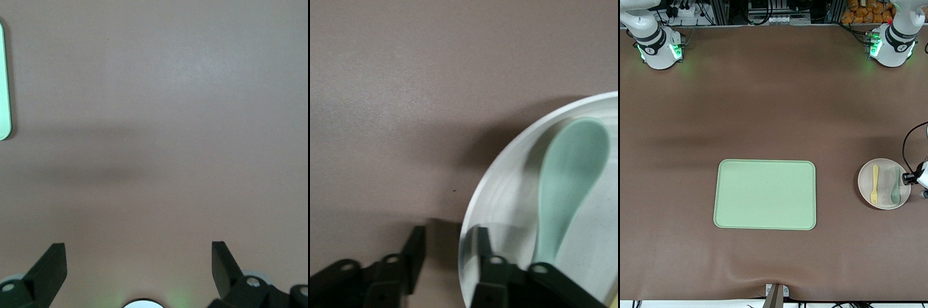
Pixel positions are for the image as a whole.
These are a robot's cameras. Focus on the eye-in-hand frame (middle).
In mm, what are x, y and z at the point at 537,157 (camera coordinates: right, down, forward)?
(47, 2, 158)

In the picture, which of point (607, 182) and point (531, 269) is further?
point (607, 182)

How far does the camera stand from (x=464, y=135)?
0.16m

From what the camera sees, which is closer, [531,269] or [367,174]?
[531,269]

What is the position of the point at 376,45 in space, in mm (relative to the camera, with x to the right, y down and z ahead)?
(-54, -68, 156)

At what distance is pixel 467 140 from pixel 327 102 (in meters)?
0.09

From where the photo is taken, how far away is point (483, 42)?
0.16 metres

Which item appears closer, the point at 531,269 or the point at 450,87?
the point at 531,269

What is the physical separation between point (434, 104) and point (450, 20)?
5.2 cm

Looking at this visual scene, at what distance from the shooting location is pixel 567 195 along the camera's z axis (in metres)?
0.15

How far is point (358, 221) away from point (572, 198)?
142mm

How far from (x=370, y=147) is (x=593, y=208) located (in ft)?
0.51

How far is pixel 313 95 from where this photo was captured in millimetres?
159

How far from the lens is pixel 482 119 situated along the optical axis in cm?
16.2

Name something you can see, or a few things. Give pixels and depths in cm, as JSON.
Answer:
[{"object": "spoon", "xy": [569, 173], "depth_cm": 15.2}]

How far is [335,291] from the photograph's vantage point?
100 mm

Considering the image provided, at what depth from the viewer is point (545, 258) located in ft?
0.51

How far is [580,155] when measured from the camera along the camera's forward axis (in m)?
0.15
